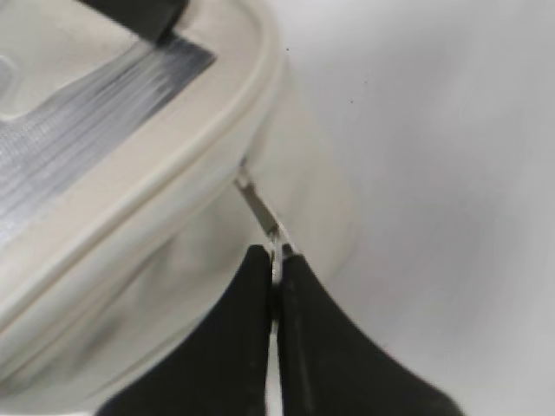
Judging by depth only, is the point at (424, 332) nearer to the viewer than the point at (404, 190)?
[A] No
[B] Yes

[B]

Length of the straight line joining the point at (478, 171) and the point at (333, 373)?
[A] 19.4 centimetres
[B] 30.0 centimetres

[A]

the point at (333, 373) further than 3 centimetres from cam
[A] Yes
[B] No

[A]

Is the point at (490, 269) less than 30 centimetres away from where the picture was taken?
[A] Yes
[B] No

[A]

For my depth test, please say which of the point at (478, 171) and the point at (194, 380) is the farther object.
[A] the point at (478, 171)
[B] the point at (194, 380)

[A]

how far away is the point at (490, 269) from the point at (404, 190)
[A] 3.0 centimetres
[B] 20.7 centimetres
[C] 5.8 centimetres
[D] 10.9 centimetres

[C]

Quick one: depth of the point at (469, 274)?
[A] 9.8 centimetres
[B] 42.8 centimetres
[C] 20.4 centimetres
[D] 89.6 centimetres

[C]

